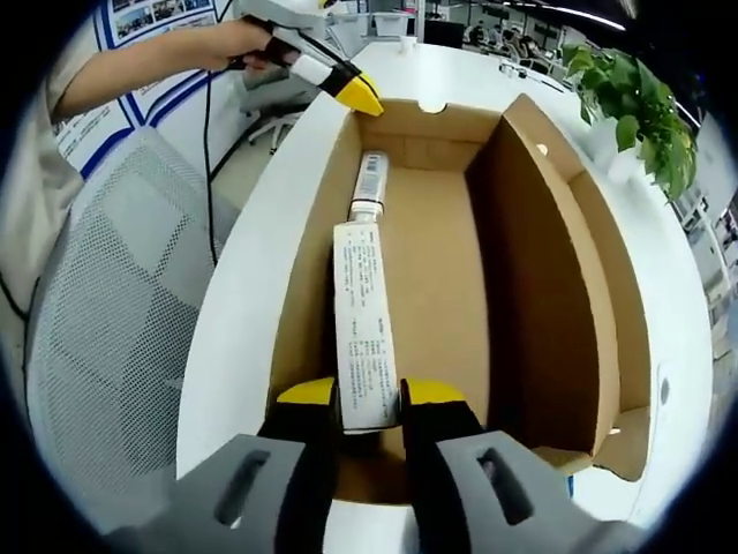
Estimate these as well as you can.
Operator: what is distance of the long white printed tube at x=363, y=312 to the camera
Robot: 4.8 in.
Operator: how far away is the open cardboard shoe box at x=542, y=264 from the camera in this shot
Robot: 5.4 in.
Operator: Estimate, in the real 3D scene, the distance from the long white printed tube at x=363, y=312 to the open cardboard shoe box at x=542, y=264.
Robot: 4.9 in.
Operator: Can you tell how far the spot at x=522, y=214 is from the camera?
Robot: 6.4 in.
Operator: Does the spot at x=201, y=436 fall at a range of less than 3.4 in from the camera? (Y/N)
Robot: N.
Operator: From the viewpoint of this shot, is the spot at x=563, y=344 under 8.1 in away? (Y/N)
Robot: Y.
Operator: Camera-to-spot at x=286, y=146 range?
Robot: 12.3 in.
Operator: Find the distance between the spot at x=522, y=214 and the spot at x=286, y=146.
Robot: 12.6 in.
